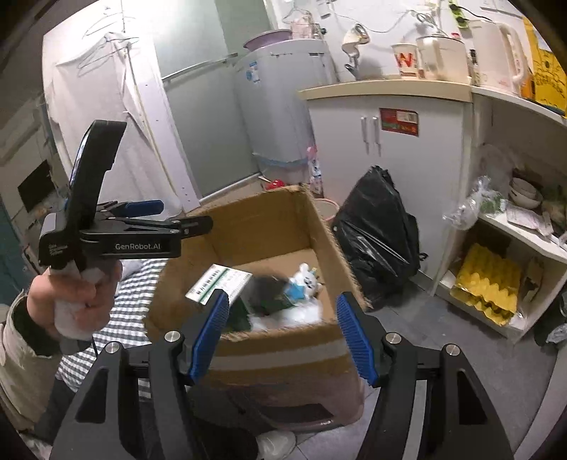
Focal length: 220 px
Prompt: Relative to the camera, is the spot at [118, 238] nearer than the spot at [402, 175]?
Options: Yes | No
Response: Yes

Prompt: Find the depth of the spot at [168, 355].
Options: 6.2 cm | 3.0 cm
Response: 6.2 cm

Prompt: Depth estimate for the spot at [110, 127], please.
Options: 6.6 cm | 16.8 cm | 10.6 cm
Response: 10.6 cm

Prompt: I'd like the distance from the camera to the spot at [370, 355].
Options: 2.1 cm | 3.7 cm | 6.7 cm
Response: 6.7 cm

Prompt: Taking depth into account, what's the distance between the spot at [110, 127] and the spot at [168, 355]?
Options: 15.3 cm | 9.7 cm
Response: 15.3 cm

